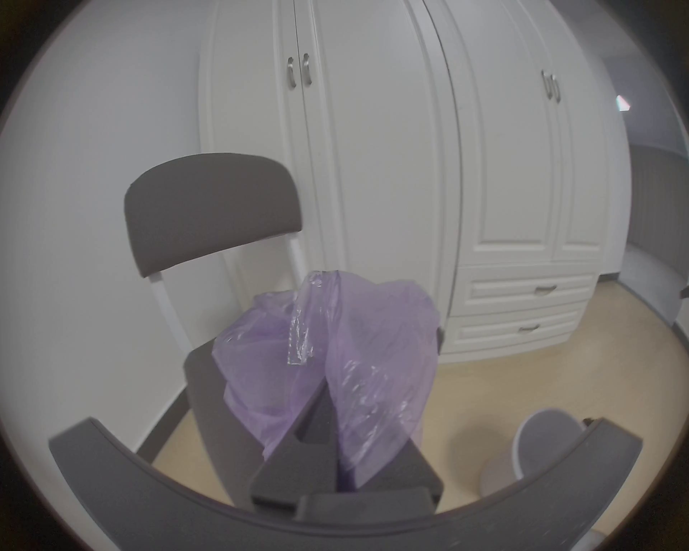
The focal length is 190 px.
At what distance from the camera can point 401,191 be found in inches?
17.95

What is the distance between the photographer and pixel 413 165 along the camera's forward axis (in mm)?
422

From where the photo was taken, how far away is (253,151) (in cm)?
46.1

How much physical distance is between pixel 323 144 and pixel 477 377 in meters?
0.976

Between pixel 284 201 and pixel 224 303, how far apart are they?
727 mm

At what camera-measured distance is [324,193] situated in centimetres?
48.8

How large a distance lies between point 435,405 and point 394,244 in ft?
1.894

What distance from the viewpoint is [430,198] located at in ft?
1.475

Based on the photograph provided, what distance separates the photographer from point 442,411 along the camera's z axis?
505mm

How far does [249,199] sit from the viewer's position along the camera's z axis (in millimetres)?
359

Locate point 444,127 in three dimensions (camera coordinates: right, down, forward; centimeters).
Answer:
(26.0, -38.5, 36.4)

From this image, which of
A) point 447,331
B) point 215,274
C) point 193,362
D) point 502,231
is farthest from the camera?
point 215,274

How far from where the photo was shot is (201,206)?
286 mm

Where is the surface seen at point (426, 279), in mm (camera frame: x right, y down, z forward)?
(255, 10, 546)

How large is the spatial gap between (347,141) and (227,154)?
296mm

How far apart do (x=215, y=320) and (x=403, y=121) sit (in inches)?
42.65

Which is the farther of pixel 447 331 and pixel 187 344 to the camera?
pixel 447 331

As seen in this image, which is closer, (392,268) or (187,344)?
(187,344)

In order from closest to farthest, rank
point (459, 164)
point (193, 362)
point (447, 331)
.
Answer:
1. point (193, 362)
2. point (459, 164)
3. point (447, 331)

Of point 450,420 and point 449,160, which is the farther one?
point 450,420

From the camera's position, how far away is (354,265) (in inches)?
22.23

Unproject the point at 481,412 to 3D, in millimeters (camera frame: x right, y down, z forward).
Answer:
(476, 472, 457)

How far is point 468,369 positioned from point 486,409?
192 millimetres
